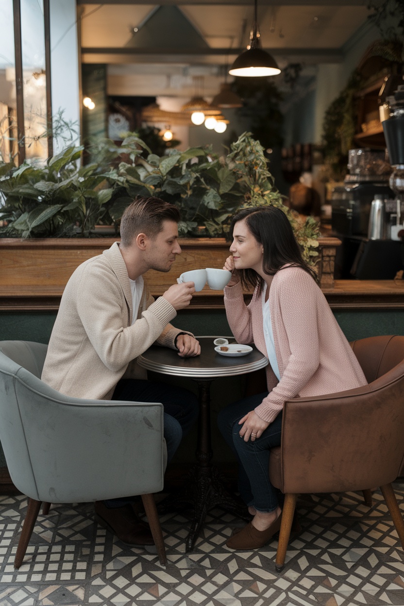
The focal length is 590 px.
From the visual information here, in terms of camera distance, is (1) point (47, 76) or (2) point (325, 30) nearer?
(1) point (47, 76)

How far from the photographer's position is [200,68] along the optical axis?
7812 millimetres

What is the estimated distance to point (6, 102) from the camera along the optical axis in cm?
518

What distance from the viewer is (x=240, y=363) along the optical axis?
2.13m

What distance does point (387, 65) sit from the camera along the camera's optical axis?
5766mm

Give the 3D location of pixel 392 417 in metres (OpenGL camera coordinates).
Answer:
(0.65, -0.39, -2.01)

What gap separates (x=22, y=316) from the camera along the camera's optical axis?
104 inches

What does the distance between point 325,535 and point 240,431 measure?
24.9 inches

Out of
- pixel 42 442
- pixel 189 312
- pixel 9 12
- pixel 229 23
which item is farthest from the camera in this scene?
pixel 229 23

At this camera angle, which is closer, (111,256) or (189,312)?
(111,256)

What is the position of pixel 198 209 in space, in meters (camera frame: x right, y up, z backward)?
(-0.02, 0.46, -2.93)

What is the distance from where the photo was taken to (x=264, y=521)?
86.7 inches

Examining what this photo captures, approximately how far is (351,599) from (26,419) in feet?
4.01

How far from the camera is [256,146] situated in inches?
115

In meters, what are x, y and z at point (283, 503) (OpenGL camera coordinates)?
(0.33, -0.81, -2.38)

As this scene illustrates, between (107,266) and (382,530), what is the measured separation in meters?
1.51

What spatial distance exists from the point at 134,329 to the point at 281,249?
610 mm

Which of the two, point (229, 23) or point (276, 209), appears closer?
point (276, 209)

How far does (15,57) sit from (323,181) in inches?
153

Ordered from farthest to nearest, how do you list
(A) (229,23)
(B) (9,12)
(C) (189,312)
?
(A) (229,23) → (B) (9,12) → (C) (189,312)

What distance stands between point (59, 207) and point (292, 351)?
137cm

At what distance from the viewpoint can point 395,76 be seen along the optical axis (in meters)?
4.81

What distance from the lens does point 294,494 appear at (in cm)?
208
